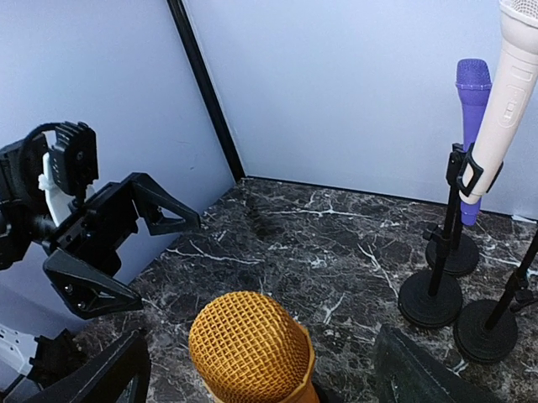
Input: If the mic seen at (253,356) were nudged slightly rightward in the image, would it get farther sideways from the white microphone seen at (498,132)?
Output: No
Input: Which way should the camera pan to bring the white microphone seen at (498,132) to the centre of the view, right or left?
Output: Right
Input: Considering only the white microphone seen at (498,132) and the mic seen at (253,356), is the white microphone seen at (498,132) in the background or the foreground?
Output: The background
